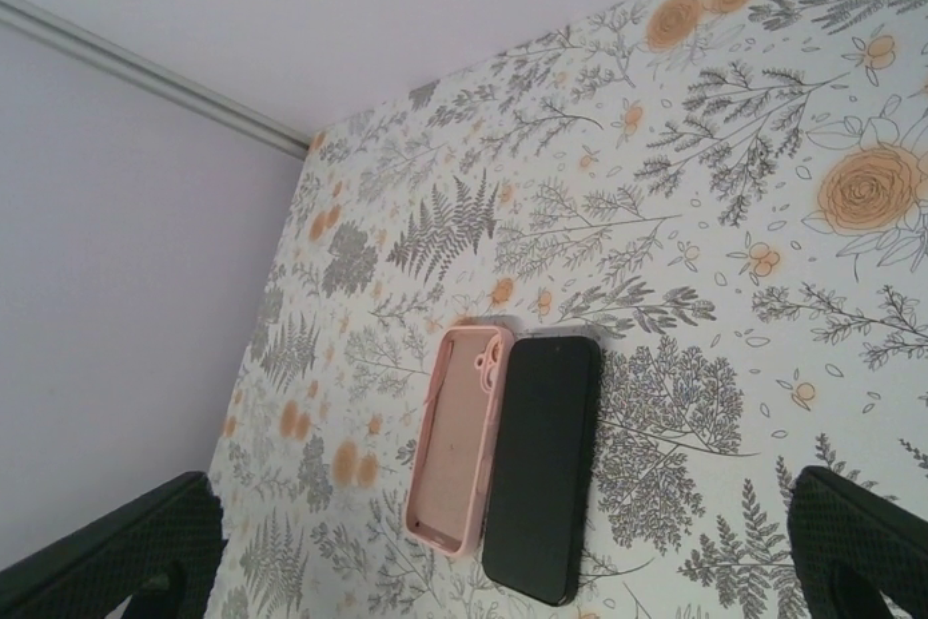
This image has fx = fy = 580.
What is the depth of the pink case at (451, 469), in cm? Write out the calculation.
Real size ≈ 15.5 cm
Opposite edges: (437, 550), (478, 326)
Apparent size = √((478 − 437)² + (550 − 326)²) = 228 px
Depth = focal length × real size ÷ apparent size = 580 × 15.5 ÷ 228 = 39.4 cm
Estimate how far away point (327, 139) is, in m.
0.78
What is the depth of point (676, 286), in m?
0.31
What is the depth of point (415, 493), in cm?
41.5
